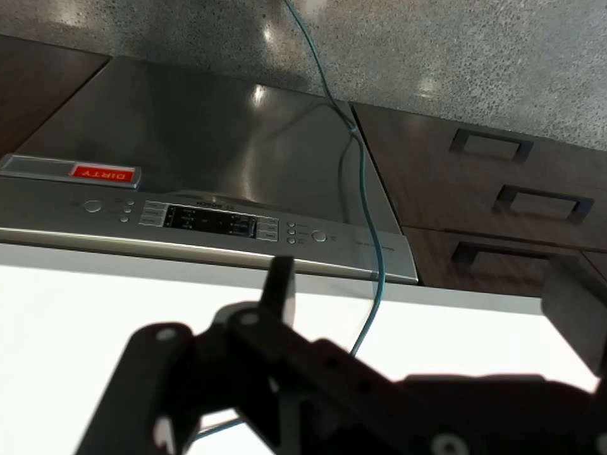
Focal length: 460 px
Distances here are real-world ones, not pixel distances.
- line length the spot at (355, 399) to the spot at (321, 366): 0.4 inches
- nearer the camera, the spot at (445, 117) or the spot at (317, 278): the spot at (317, 278)
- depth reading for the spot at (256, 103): 44.0 inches
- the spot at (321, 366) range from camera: 3.5 inches
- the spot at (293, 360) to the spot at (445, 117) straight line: 54.7 inches
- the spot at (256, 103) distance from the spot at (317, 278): 25.8 inches
